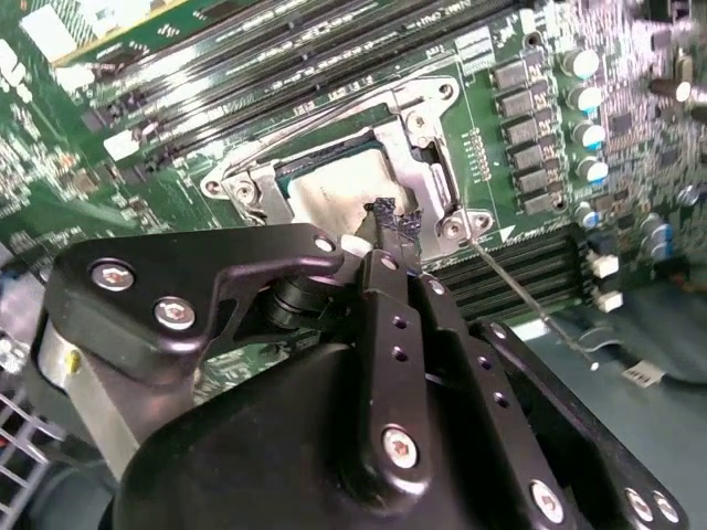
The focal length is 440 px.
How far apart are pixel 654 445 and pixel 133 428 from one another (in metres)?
0.170

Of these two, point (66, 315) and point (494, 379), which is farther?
point (494, 379)

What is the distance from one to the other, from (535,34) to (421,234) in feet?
0.260

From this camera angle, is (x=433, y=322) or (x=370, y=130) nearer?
(x=433, y=322)

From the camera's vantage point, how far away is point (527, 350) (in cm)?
11.7

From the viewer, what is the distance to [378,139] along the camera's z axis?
15.4 centimetres

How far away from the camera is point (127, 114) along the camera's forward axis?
14.5 cm

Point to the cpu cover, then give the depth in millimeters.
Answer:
[424,123], 154 millimeters

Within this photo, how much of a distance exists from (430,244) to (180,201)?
4.03 inches

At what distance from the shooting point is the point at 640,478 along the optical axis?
0.275 feet

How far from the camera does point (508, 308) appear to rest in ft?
0.670

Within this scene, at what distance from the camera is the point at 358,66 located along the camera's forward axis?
0.147 meters

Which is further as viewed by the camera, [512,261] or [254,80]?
[512,261]

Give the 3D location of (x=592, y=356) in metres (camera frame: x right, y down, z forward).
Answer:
(0.106, 0.041, 0.191)

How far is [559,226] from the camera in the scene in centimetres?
18.5

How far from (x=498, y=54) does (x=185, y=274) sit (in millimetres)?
128

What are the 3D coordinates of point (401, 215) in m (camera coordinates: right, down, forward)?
(0.018, -0.017, 0.160)

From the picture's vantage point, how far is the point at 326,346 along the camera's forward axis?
8.6 centimetres
